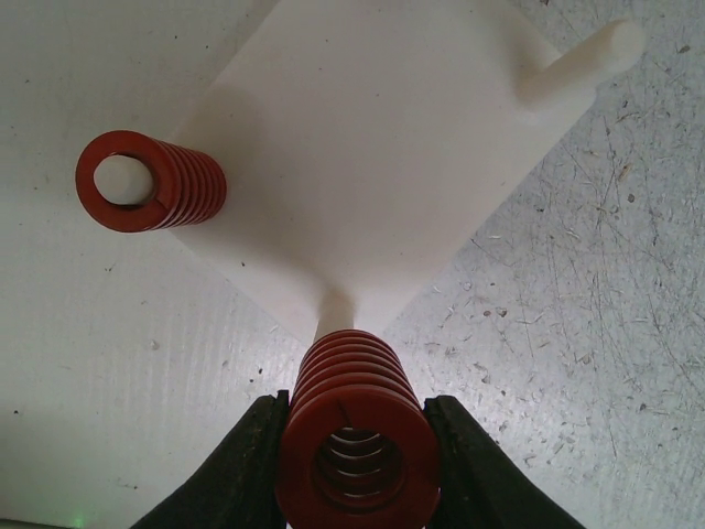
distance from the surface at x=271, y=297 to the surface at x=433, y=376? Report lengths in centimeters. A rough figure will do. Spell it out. eight centimetres
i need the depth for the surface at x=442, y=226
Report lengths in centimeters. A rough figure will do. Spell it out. nineteen centimetres
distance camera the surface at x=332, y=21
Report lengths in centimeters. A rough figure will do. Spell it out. seventeen centimetres
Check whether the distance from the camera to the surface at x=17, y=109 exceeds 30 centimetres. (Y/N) N
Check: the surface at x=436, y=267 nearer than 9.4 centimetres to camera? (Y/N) N
